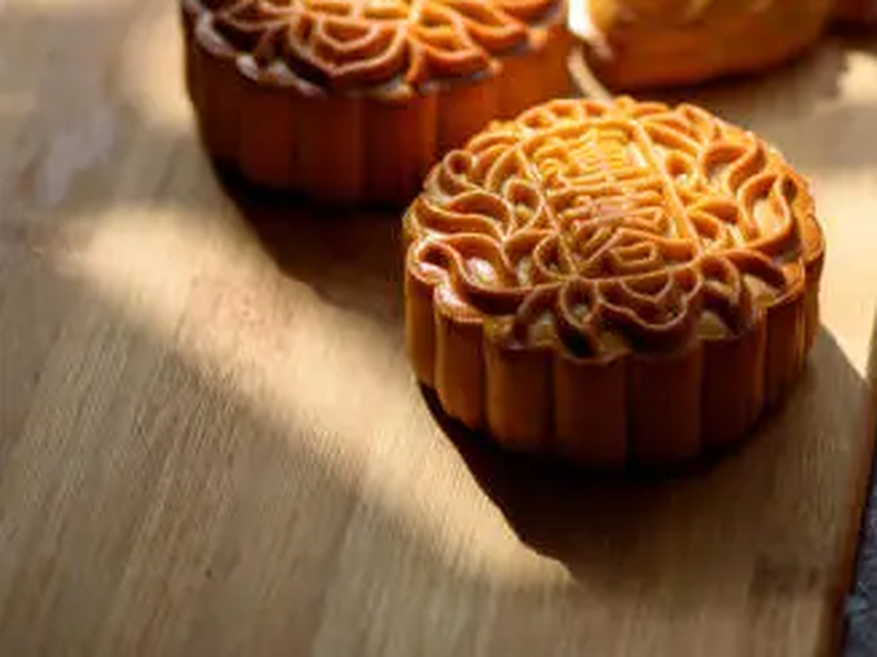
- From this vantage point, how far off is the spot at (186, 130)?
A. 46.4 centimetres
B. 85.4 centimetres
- B
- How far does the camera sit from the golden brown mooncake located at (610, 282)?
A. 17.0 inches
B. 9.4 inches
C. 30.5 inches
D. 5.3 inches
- C
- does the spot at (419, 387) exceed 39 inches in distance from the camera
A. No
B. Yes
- A
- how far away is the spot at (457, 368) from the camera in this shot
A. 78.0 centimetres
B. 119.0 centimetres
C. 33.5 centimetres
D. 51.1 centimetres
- A
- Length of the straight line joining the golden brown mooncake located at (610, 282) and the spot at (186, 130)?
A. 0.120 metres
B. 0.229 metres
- A
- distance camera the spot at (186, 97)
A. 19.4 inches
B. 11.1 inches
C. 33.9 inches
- C
